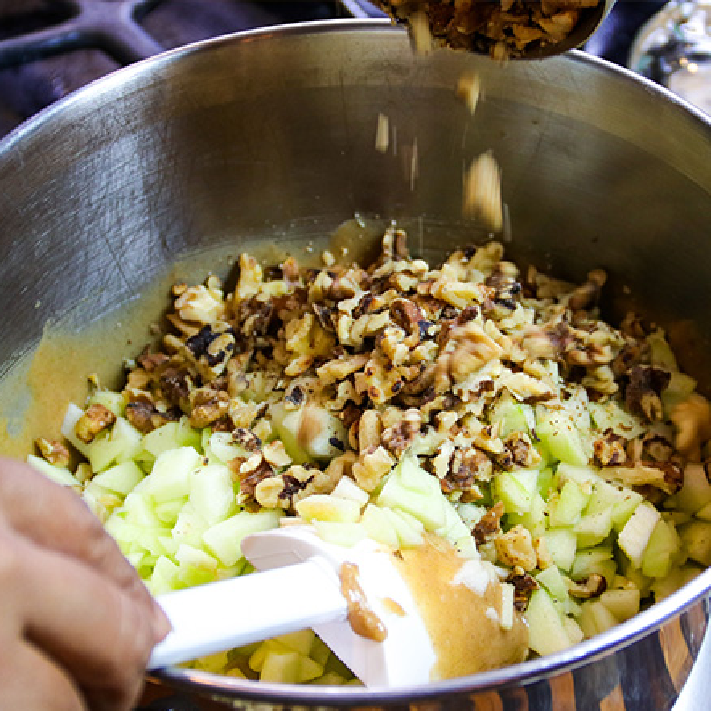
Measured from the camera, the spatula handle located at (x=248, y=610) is 16 in away.
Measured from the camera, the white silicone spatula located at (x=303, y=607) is 17 in away.
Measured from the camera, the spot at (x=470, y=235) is 25 in away.
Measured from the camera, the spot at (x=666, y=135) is 22 in away.
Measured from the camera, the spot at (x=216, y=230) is 25 in away.
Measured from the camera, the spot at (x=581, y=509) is 21 in away.
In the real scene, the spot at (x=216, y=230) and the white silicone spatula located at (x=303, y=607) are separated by 9 in, point to point.
